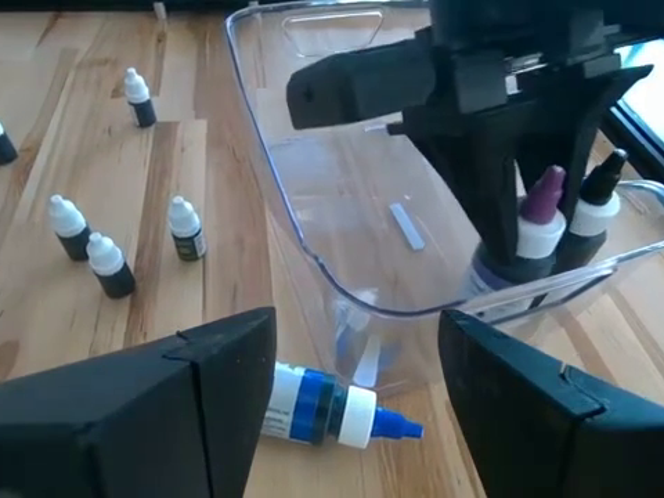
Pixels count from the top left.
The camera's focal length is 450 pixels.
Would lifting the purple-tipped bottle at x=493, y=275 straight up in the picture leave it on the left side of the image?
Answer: No.
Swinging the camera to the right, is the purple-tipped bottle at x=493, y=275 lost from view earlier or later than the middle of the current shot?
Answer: Later.
